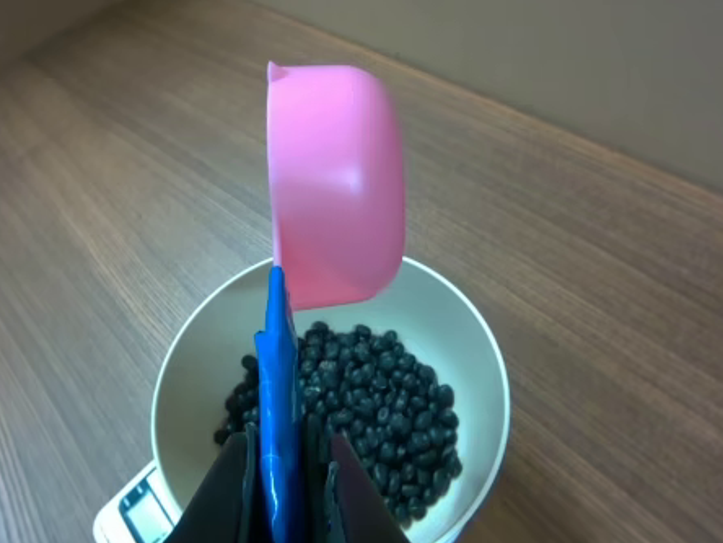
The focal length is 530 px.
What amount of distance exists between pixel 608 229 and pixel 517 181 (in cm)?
7.8

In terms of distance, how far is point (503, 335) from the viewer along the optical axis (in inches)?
14.47

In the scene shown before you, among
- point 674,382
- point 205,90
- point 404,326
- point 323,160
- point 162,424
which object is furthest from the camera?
point 205,90

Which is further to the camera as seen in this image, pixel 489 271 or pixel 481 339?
pixel 489 271

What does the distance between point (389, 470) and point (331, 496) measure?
211 millimetres

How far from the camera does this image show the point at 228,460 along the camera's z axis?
0.078m

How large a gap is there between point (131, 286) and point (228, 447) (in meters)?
0.390

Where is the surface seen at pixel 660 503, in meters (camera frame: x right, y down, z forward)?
(0.156, 0.122, 0.300)

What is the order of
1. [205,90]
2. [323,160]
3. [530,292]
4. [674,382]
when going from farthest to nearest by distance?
[205,90]
[530,292]
[674,382]
[323,160]

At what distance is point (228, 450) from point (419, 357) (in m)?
0.238

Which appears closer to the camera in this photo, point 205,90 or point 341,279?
point 341,279

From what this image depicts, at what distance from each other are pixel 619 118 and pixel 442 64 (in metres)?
0.178

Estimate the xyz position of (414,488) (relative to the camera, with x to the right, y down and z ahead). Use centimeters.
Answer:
(2.5, 10.7, 26.7)

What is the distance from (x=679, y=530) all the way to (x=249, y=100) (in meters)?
0.510

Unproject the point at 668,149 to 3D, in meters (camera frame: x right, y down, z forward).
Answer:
(0.231, -0.093, 0.430)

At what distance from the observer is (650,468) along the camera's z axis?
310 mm

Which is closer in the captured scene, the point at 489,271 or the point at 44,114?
the point at 489,271

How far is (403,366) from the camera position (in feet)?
1.007

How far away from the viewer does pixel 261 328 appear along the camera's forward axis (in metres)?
0.316

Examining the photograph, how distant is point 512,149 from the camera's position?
1.548 ft

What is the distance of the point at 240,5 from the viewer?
0.708 meters

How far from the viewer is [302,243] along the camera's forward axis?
12.0 cm

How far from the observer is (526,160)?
18.17 inches
